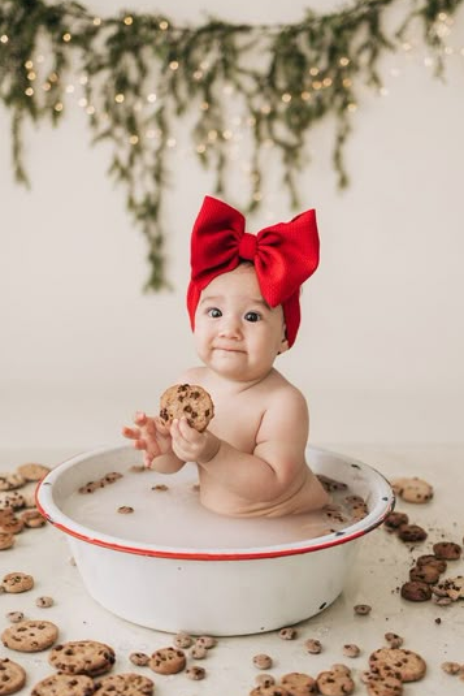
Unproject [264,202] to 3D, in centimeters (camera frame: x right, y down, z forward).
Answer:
(9, -40, 259)

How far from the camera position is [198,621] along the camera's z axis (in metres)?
1.28

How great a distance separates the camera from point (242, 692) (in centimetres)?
116

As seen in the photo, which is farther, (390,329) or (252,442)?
(390,329)

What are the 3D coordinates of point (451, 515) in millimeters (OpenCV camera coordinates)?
(420, 320, 1793)

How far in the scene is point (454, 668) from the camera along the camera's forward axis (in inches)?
47.3

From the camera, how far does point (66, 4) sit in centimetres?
249

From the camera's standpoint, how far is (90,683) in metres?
1.14

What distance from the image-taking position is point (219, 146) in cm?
257

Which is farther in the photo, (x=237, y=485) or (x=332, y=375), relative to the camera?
(x=332, y=375)

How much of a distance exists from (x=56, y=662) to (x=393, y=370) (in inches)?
66.5

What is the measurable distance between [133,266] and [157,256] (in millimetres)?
79

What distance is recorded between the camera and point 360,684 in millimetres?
1174

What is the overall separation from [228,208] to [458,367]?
1.50 meters

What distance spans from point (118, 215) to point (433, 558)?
1443 millimetres

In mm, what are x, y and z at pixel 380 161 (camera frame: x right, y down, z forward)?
(411, -515, 2580)

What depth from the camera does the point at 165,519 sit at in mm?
1415

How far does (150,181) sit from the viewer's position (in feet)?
8.51

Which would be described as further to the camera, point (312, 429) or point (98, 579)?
point (312, 429)

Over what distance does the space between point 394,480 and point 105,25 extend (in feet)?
4.68

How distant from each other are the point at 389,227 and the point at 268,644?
1.57m
